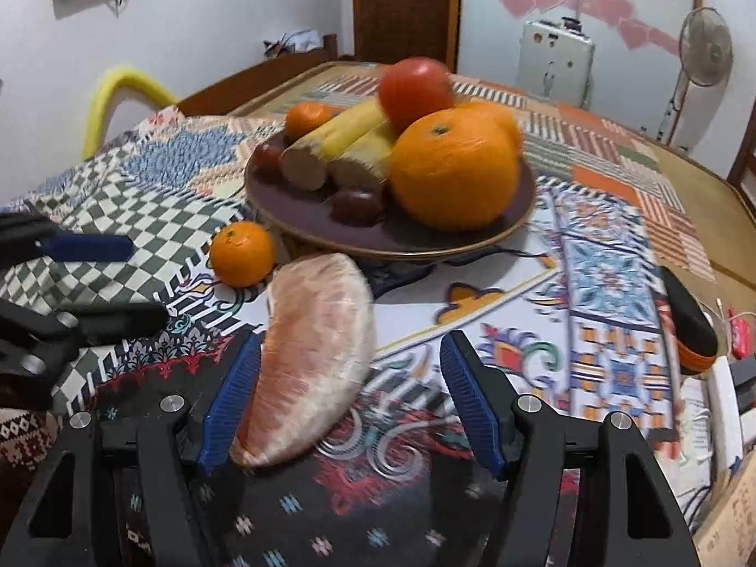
required jaw opening for the loose tangerine at pixel [242, 252] - 34 mm
the peeled pomelo segment at pixel [316, 357] / the dark purple plate at pixel [303, 215] distance - 94 mm
estimated depth of the red tomato at pixel [415, 92] - 173 mm
